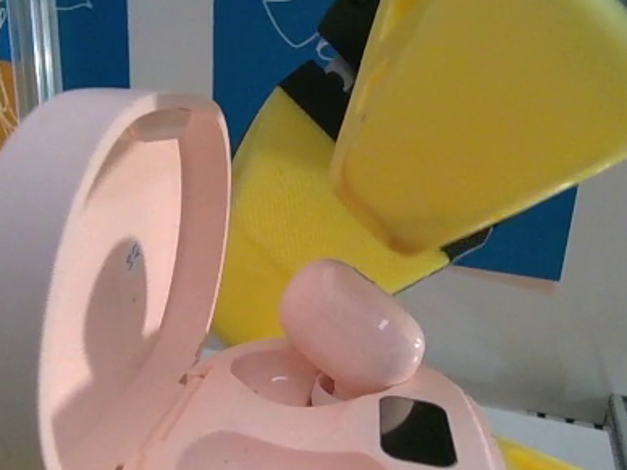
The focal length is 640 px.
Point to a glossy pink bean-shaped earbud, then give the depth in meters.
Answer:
(353, 322), 0.090 meters

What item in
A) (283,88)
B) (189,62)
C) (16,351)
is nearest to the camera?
(16,351)

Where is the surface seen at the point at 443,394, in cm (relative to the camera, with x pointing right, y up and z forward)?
(1.8, -2.2, 8.7)

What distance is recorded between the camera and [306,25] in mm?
697

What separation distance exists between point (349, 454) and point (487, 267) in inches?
26.40

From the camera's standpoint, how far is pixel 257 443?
72 millimetres

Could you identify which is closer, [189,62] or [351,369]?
[351,369]

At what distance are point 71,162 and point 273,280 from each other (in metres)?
0.074

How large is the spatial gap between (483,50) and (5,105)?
822 mm

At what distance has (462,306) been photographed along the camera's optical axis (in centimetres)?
73.5

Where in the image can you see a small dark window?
(417, 432)

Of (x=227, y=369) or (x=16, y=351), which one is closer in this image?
(x=16, y=351)

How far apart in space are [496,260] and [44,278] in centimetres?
69.1

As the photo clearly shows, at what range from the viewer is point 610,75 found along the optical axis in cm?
6.6

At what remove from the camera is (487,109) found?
0.232 feet

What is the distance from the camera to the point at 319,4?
687mm

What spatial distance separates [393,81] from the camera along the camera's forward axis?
0.074 metres

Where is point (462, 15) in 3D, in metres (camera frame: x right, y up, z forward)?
(0.016, 0.024, 0.068)

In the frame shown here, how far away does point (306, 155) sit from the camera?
143 mm
